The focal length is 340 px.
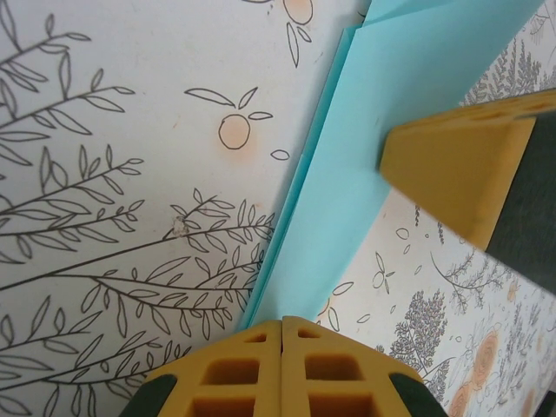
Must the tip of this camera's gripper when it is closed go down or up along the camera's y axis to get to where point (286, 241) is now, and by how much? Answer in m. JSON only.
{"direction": "up", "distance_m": 0.026}

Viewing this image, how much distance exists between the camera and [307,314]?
0.337ft

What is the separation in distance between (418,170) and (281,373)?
70mm

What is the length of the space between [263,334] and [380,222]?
62 mm

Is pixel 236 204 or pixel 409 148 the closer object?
pixel 236 204

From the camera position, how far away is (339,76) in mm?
95

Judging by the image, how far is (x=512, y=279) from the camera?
23.9 cm

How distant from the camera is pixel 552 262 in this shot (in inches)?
3.43

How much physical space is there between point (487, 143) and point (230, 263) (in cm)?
7.0

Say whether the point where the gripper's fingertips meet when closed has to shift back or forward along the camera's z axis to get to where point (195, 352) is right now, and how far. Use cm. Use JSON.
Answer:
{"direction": "back", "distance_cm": 2.1}

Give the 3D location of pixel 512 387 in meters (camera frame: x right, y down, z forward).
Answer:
(0.200, 0.151, 0.285)

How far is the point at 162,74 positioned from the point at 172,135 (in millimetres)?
12

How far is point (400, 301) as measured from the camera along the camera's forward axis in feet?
0.457

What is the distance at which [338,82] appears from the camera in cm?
9.5

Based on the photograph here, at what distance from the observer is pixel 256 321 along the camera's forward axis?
9.0 centimetres

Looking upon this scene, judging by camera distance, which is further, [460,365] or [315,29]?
[460,365]

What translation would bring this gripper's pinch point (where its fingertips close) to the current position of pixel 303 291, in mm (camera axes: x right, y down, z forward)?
(7, -11, 6)

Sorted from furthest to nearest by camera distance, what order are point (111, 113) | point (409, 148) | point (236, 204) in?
1. point (409, 148)
2. point (236, 204)
3. point (111, 113)

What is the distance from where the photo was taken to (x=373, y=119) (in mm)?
106

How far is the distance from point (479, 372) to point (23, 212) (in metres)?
0.265

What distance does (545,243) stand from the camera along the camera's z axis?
3.39 inches

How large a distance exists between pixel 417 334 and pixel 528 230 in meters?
0.085

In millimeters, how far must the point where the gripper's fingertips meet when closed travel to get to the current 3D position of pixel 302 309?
11

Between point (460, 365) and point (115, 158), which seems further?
point (460, 365)

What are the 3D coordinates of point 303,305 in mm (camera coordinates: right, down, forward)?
(9, 29, 101)

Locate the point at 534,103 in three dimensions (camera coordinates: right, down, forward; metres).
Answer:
(0.074, -0.030, 0.097)

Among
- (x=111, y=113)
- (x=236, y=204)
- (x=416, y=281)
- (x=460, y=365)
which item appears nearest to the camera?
(x=111, y=113)
